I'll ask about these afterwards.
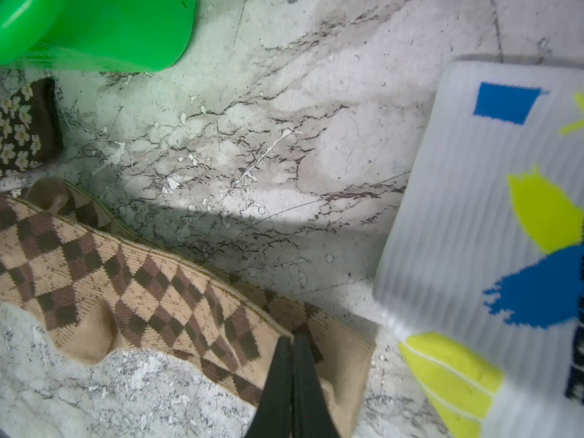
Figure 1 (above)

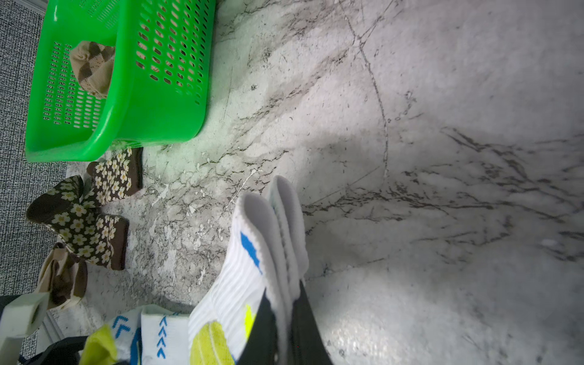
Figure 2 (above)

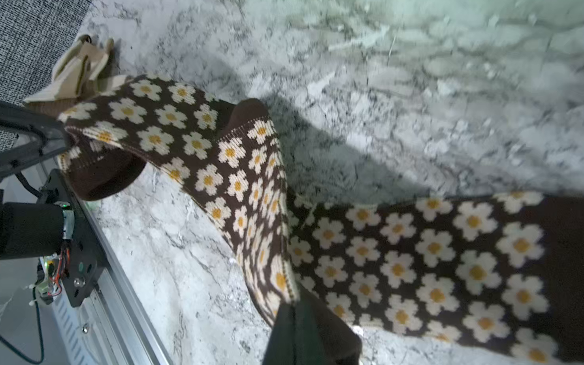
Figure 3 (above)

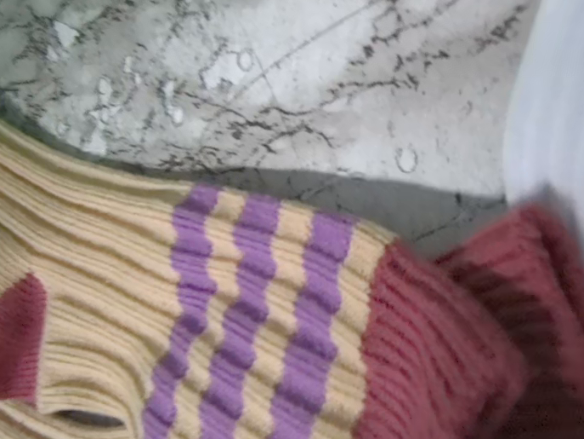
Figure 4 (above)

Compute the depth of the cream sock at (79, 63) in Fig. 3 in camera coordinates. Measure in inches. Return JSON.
{"answer_in": 14.4}
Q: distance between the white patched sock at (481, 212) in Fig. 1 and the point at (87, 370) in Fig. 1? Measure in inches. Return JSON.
{"answer_in": 13.3}
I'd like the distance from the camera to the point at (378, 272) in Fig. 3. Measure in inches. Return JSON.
{"answer_in": 6.8}
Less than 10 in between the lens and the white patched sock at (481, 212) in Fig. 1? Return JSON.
{"answer": true}
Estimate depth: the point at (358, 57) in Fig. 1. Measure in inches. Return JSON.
{"answer_in": 5.6}
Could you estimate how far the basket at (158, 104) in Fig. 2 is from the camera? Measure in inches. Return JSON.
{"answer_in": 7.1}
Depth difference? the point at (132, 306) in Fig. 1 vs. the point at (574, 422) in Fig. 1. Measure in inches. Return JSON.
{"answer_in": 3.4}
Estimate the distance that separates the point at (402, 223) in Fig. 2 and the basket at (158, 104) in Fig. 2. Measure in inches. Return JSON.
{"answer_in": 8.3}
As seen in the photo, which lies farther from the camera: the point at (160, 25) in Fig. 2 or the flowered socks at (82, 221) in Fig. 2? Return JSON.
{"answer": "flowered socks at (82, 221) in Fig. 2"}
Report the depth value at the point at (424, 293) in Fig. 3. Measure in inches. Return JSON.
{"answer_in": 6.3}
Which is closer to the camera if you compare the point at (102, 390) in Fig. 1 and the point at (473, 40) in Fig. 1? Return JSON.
{"answer": "point at (473, 40) in Fig. 1"}
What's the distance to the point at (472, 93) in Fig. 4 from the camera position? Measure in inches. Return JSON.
{"answer_in": 4.6}
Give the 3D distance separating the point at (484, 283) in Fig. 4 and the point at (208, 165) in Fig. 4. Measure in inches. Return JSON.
{"answer_in": 3.7}
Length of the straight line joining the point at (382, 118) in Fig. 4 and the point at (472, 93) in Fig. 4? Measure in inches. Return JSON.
{"answer_in": 0.9}
